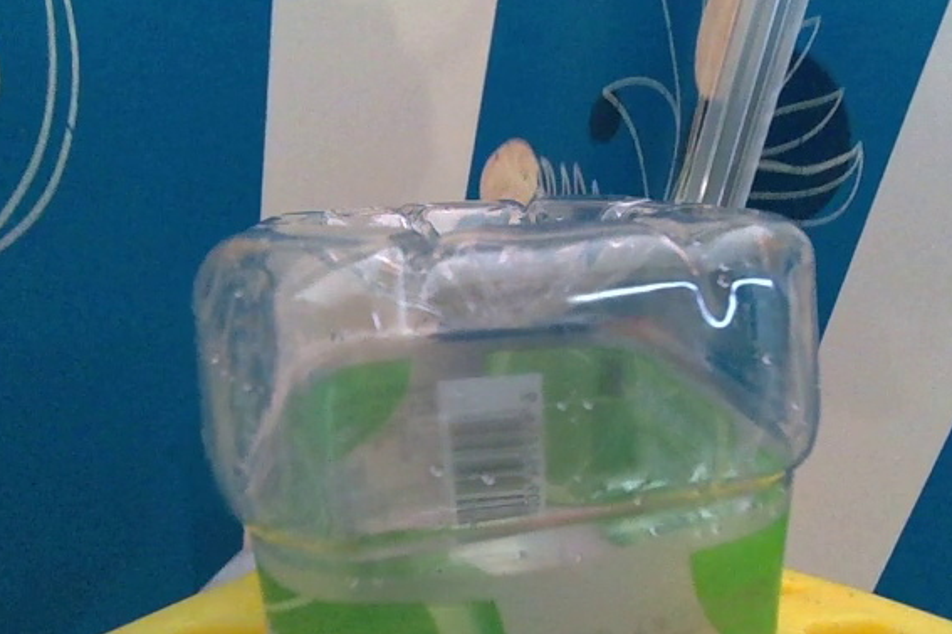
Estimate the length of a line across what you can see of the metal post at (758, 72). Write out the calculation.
Physical size ≈ 5.2 cm
Edges: (723, 61), (784, 81)
Apparent size = √((784 - 723)² + (81 - 61)²) = 64 px
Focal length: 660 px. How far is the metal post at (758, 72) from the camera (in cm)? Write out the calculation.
Depth = focal length × physical size / apparent size = 660 × 5.2 / 64 = 53.6 cm
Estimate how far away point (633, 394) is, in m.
0.064
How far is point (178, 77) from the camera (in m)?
0.254
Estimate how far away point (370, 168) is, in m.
0.331
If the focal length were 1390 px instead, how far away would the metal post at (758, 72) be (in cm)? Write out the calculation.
Depth = focal length × physical size / apparent size = 1390 × 5.2 / 64 = 112.9 cm
